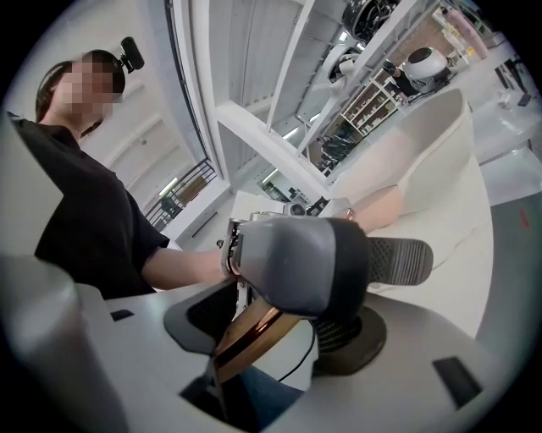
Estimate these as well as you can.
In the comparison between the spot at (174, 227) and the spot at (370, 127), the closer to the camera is the spot at (174, 227).
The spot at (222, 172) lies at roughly 3.22 metres from the camera.
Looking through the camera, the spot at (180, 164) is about 5.32 metres away.
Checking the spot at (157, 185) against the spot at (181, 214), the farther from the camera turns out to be the spot at (157, 185).
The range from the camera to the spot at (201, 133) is 1.81 metres.
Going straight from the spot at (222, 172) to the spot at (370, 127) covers 5.69 metres.
